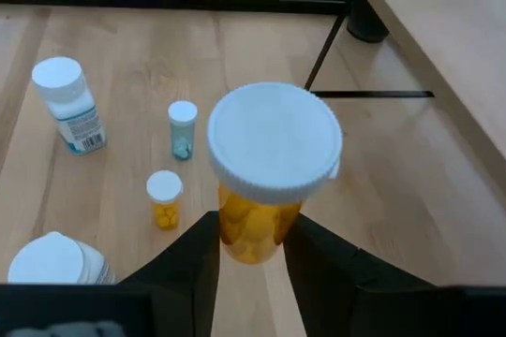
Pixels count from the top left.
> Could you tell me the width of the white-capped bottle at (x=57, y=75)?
3.7 cm
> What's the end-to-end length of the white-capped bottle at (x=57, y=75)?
9.0 cm
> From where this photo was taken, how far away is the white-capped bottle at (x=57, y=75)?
24.8 cm
